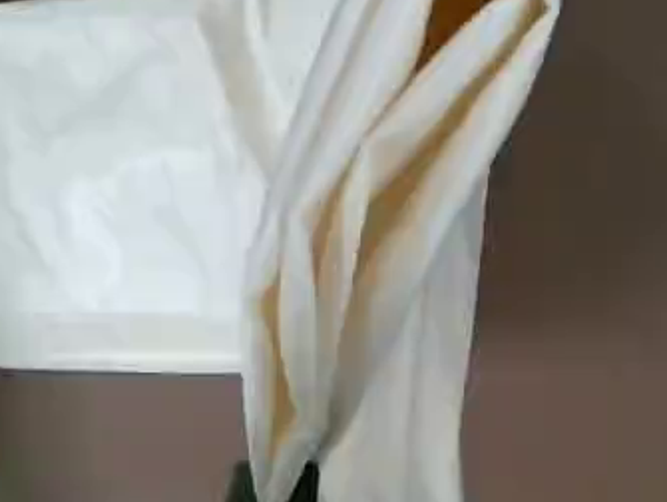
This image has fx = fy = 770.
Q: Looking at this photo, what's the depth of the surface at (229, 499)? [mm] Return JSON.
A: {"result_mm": 136}
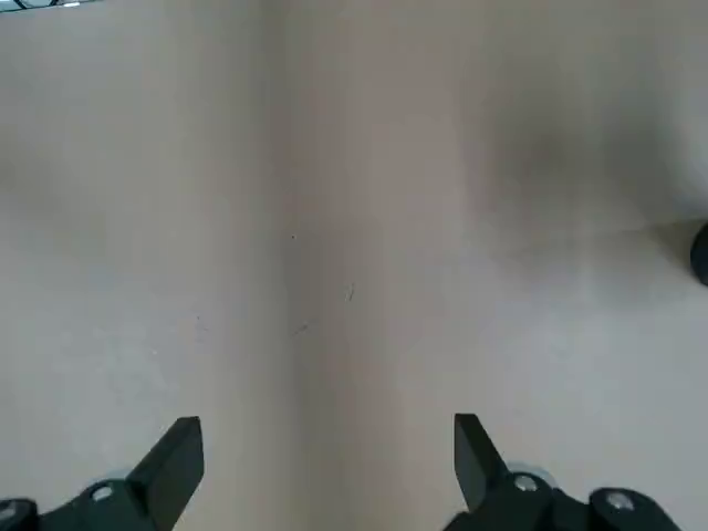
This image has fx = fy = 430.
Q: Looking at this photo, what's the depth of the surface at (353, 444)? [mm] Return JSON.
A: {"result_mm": 545}
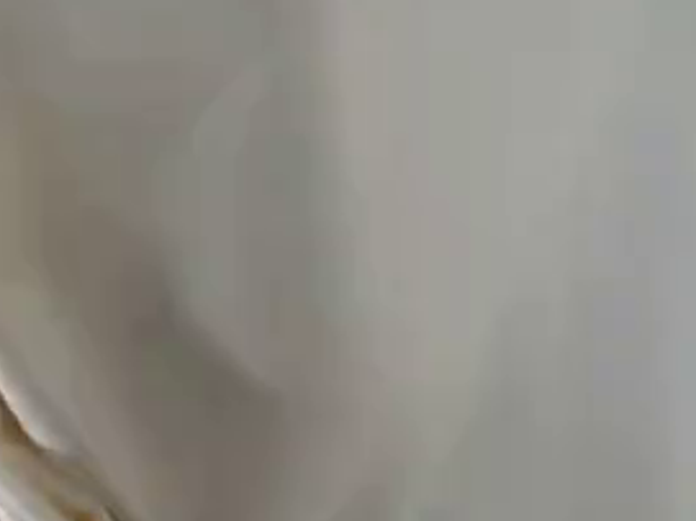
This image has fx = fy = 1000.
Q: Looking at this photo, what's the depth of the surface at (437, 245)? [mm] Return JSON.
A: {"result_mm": 216}
